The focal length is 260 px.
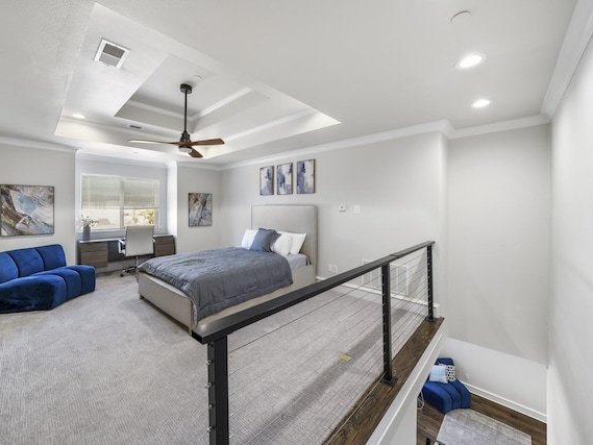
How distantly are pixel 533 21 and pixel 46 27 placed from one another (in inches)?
117

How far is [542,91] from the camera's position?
2484 mm

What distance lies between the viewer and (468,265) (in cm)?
353

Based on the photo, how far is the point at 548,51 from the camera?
1900 mm

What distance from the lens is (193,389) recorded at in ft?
6.50

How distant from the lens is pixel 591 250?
167 centimetres

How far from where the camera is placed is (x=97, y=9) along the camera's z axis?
1.81m

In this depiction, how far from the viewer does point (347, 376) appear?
203 centimetres

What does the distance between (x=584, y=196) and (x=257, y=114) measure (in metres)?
3.57

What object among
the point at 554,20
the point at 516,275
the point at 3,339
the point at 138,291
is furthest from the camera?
the point at 138,291

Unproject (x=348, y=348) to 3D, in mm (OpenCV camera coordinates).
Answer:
(486, 1187, 2456)

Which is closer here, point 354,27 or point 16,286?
point 354,27

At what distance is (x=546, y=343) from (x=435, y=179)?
2.30m

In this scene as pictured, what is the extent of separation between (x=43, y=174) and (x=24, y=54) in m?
3.29

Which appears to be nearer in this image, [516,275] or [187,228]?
[516,275]

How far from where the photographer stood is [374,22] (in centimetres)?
158

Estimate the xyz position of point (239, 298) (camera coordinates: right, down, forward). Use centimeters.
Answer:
(-72, 95, 320)

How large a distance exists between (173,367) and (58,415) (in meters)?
0.76

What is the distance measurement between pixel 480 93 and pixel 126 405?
3969mm

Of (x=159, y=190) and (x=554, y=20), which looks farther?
(x=159, y=190)

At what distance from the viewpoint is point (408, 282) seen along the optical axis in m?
3.64

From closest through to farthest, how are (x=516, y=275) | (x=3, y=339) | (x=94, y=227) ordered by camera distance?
(x=3, y=339)
(x=516, y=275)
(x=94, y=227)

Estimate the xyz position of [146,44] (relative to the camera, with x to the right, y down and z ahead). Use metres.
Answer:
(-1.28, -1.51, 2.16)
